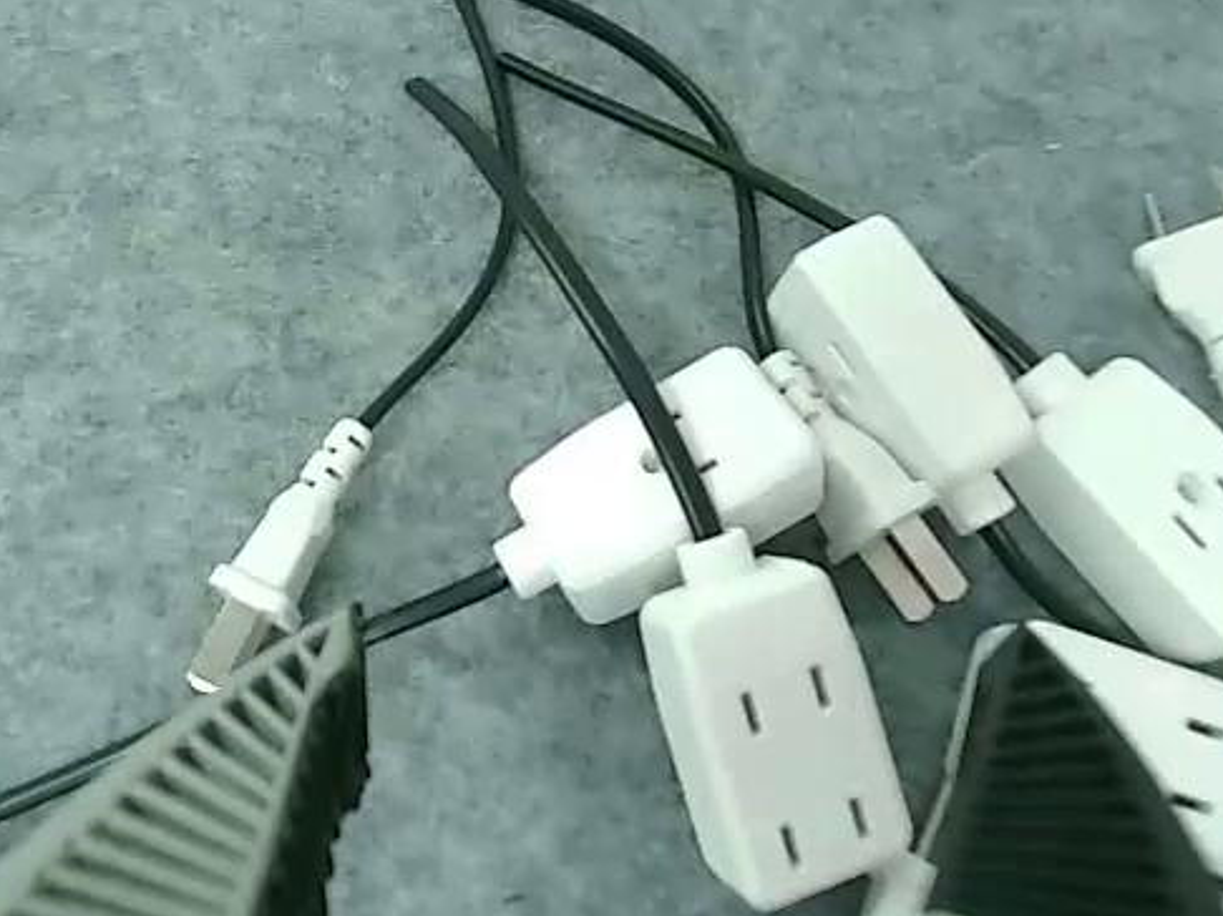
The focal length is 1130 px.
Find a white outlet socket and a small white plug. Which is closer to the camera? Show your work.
White outlet socket: pixel (776, 738), depth ≈ 15.8 cm
Small white plug: pixel (1219, 278), depth ≈ 19.1 cm
Depths: 15.8 < 19.1
Closer to the camera: white outlet socket
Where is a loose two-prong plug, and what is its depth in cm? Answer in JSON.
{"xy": [270, 567], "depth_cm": 18.0}
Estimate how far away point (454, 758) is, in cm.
19.1
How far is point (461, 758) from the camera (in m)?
0.190
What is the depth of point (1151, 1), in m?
0.216
